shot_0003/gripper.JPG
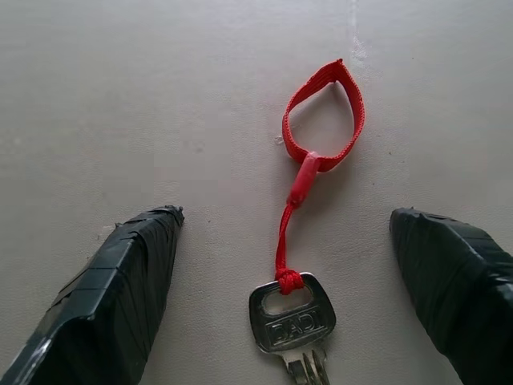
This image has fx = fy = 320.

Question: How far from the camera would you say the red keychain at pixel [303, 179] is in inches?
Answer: 3.9

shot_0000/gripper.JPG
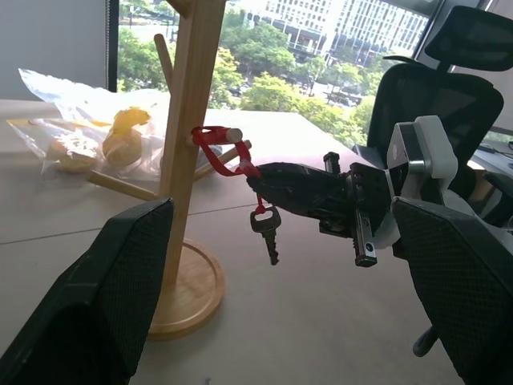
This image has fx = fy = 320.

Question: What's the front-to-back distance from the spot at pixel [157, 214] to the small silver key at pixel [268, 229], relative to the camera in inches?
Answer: 7.2

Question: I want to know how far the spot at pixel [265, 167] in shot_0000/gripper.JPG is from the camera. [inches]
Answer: 9.2

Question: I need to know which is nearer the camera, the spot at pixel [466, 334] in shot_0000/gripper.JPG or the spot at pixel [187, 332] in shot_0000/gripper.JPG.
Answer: spot at pixel [466, 334] in shot_0000/gripper.JPG

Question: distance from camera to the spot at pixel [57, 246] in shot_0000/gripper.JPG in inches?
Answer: 13.2

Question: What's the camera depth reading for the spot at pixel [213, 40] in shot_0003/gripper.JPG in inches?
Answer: 5.5

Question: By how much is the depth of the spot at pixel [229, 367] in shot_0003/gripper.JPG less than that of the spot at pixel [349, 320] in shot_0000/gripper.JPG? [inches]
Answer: 10.2

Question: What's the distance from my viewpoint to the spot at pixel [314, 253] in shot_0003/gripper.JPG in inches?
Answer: 4.0

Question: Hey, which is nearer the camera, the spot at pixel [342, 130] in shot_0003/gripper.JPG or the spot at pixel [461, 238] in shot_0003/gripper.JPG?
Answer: spot at pixel [461, 238] in shot_0003/gripper.JPG

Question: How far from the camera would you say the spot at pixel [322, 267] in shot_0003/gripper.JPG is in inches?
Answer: 3.9

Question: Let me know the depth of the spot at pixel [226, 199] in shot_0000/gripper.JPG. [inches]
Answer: 19.3

